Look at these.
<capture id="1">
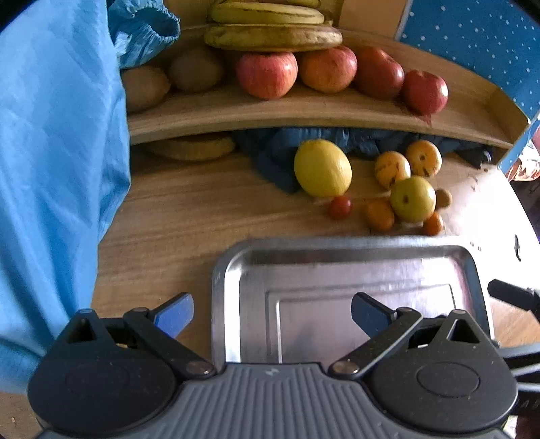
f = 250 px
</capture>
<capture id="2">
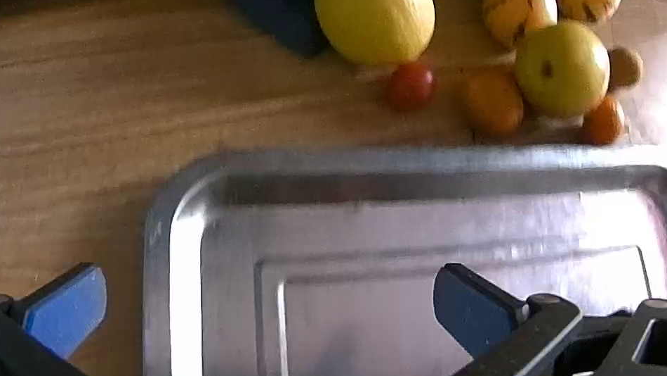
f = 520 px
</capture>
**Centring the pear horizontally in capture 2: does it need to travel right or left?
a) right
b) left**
b

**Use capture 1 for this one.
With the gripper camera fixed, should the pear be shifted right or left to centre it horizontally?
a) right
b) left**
b

